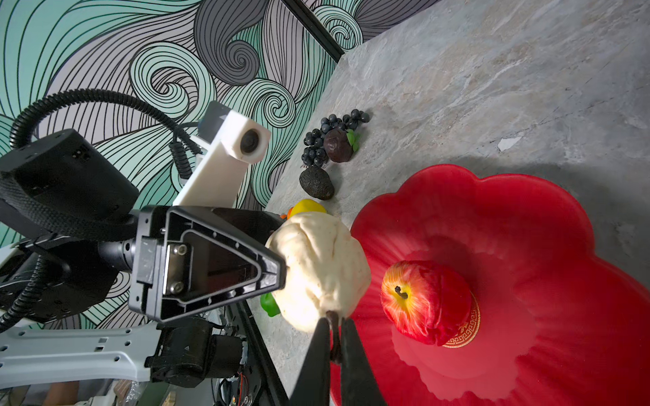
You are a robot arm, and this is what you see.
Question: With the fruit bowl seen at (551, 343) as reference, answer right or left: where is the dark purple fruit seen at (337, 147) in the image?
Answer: Left

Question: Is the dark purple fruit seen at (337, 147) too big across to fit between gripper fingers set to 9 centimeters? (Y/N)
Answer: N

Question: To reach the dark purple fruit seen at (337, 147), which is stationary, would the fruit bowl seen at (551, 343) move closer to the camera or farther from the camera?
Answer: Farther

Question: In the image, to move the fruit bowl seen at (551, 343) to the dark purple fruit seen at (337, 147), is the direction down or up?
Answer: Up

